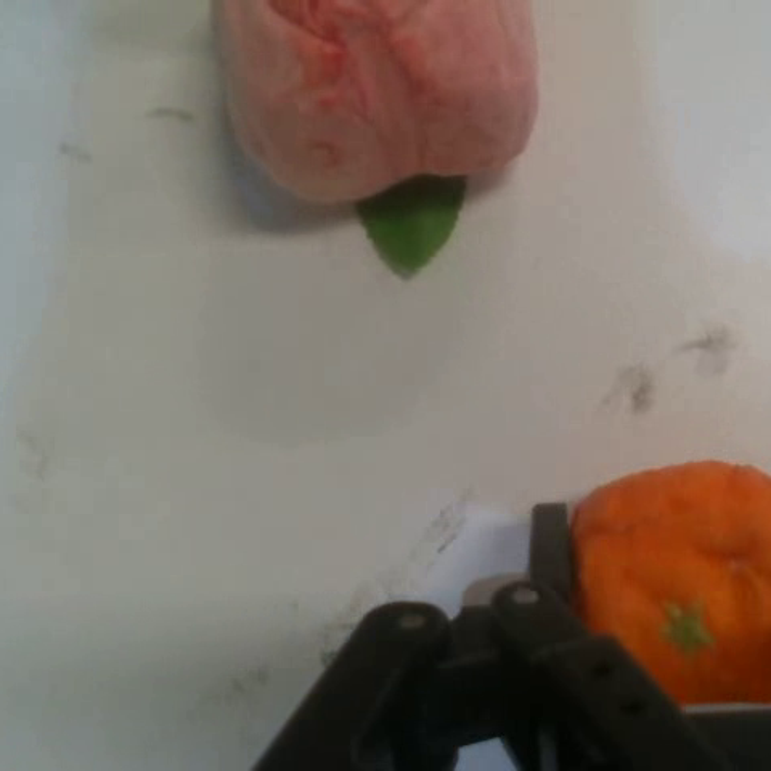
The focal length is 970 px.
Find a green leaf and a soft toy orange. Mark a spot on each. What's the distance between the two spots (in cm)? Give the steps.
Green leaf: pixel (412, 225), depth ≈ 22.7 cm
Soft toy orange: pixel (697, 587), depth ≈ 15.5 cm
Difference across the image ≈ 8.7 cm
Depth difference = 22.7 - 15.5 = 7.2 cm
Total distance = sqrt(difference across the image^2 + depth difference^2) = sqrt(8.7^2 + 7.2^2) = 11.3 cm
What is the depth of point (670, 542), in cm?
16.2
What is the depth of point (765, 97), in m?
0.228
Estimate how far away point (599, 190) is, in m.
0.227
